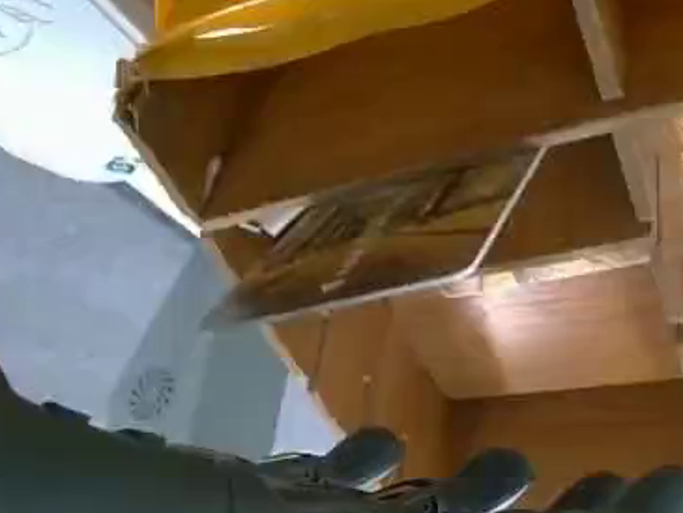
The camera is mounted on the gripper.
Depth of point (x=339, y=210) from the viewer? Give it in mm. A rough figure will do. Spell it out.

one hundred seventy millimetres

Depth of the card at (x=395, y=233) from the viewer? Give it in mm. A rough figure will do. Spell it out.

one hundred forty-two millimetres

Depth of point (x=354, y=285) from the viewer? Give it in mm. A rough figure will do. Spell it out.

one hundred thirty millimetres

Depth of point (x=317, y=229) from the viewer? Give it in mm. A rough figure will do. Spell it out.

one hundred sixty-five millimetres

Depth of point (x=276, y=274) from the viewer? Give it in mm. A rough figure will do. Spell it out.

one hundred fifty-three millimetres

Depth of point (x=622, y=135) from the viewer? Give it in mm. A rough figure will do. Spell it out.

one hundred forty-three millimetres

Point (x=294, y=279) — depth? Give it in mm. A rough figure will do. Spell it out.

one hundred forty-five millimetres

What distance separates the card at (x=395, y=233) from point (x=317, y=229)? Give it in mm. A rough figure will do. Spell it out.

twenty-seven millimetres

